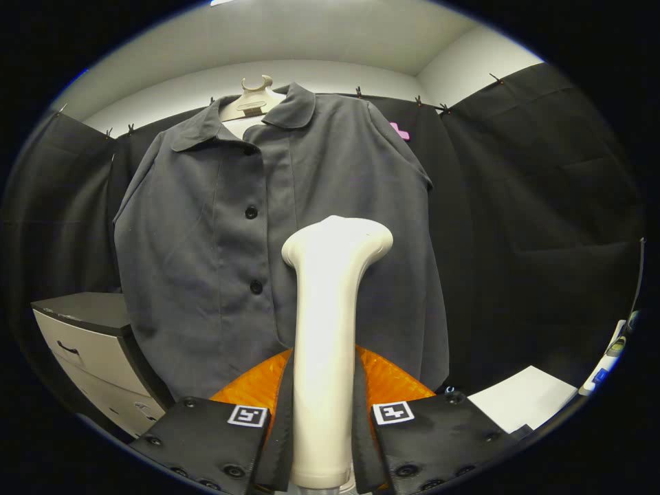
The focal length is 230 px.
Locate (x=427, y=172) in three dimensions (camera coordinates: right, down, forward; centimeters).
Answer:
(48.5, -43.3, 99.2)

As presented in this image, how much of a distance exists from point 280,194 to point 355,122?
17.7 centimetres

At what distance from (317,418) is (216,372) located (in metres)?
0.219

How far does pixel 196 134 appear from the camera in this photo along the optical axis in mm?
256

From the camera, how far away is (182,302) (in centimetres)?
23.1

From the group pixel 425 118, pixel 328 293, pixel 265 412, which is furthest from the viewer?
pixel 425 118

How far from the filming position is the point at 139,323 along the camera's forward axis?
19.7cm

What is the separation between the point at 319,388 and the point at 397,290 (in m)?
0.175

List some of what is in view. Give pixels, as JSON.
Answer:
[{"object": "cream plastic hanger", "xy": [254, 100]}]

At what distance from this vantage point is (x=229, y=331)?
0.758 feet

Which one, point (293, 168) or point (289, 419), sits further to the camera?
point (293, 168)

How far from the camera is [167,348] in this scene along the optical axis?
0.204m

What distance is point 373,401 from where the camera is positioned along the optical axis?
0.074 meters

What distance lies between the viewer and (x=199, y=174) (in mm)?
254

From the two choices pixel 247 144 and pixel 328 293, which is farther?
pixel 247 144

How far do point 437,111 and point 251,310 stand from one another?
5.263ft

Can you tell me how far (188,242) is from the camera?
244 mm

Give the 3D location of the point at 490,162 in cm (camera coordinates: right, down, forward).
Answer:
(79.8, -49.3, 83.0)
